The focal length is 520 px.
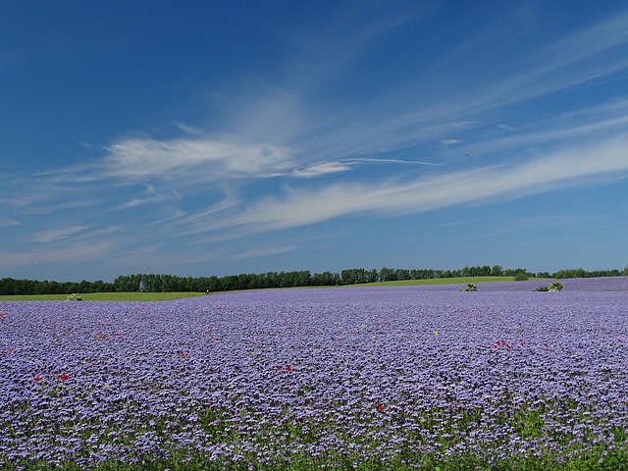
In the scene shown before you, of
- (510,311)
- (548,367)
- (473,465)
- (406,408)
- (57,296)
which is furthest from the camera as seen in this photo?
(57,296)

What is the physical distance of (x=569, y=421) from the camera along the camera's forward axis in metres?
6.36

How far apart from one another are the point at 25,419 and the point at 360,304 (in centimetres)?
1475

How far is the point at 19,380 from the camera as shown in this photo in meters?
8.00

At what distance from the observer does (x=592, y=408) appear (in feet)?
22.4

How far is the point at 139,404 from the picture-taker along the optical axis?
708cm

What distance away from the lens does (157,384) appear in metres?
7.80

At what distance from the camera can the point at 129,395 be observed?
7.20 metres

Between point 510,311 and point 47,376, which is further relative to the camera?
point 510,311

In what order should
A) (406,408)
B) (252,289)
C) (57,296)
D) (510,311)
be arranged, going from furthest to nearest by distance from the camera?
(252,289), (57,296), (510,311), (406,408)

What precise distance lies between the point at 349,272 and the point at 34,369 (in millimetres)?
48830

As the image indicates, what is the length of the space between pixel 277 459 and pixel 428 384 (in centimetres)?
263

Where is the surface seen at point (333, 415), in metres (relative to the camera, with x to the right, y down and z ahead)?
(0.25, 2.34, 6.75)

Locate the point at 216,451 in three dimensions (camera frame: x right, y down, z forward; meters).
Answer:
(-1.08, 2.40, 5.78)

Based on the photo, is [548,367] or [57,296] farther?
[57,296]

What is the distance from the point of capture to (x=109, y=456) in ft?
18.8

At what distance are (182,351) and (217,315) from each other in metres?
6.51

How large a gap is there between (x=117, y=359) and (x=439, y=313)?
9874 millimetres

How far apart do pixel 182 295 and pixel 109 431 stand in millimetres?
31747

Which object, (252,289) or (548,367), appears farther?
(252,289)

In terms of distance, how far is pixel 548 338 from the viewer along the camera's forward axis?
10695mm

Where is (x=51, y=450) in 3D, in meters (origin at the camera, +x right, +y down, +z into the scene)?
(-2.95, 2.42, 5.85)

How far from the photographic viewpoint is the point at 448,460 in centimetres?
568
